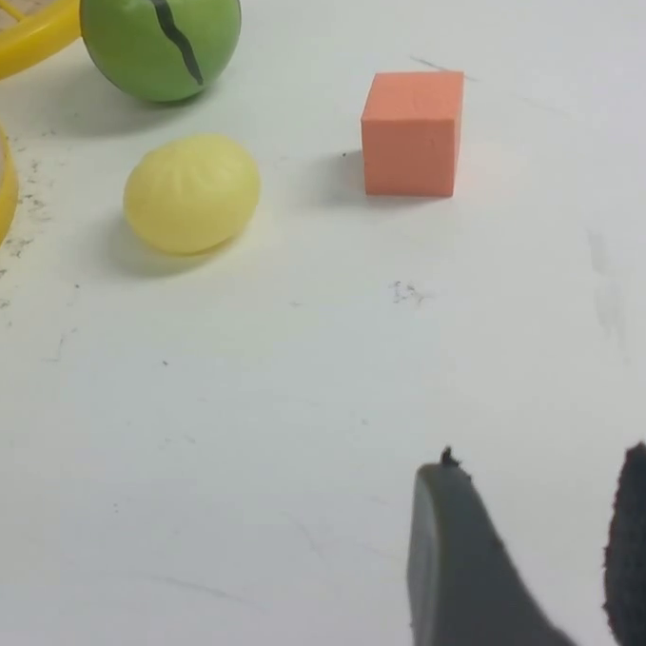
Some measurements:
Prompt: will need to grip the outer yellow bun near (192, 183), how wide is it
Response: 0.052m

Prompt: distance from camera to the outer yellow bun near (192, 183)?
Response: 0.310m

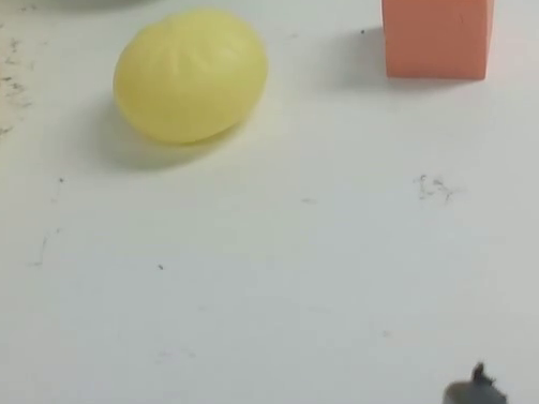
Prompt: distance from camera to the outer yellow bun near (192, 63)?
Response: 0.310m

